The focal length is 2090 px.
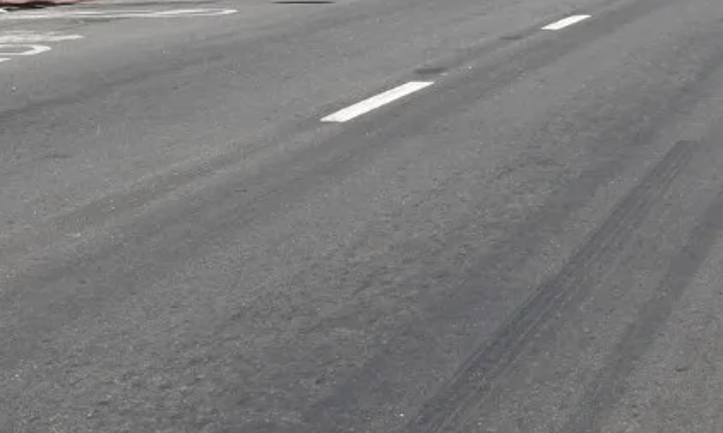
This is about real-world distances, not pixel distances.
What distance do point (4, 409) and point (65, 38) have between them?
12771 millimetres

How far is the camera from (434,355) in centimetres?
662

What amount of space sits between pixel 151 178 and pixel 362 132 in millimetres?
1974

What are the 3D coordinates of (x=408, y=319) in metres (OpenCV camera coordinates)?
(0.16, 0.35, 7.10)

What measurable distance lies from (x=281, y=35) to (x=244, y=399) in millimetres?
12244

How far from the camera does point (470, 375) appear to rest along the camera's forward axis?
6.38 metres

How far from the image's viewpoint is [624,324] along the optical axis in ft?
23.3

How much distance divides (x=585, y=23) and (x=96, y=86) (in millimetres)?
6840

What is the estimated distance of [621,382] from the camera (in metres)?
6.34

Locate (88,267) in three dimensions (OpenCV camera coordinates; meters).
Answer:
(-1.03, 0.19, 7.92)

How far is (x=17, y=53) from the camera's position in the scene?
1682 centimetres

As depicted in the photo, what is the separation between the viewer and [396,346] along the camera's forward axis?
672cm

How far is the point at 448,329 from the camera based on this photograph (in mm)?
6964

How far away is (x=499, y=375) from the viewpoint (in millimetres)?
6383

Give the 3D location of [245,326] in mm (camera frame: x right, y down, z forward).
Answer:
(-385, 364, 6982)

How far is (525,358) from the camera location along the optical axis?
6595 mm
